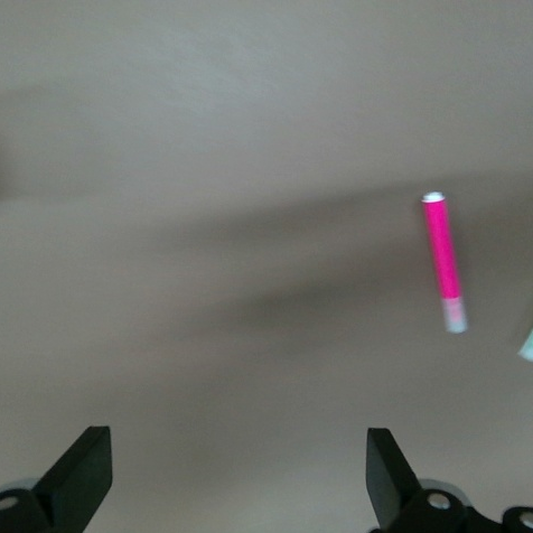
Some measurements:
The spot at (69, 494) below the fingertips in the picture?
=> yes
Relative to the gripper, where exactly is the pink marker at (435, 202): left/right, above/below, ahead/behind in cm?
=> right: 15.1 cm, up: 10.4 cm and forward: 21.1 cm
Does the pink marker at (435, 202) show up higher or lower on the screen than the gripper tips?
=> higher
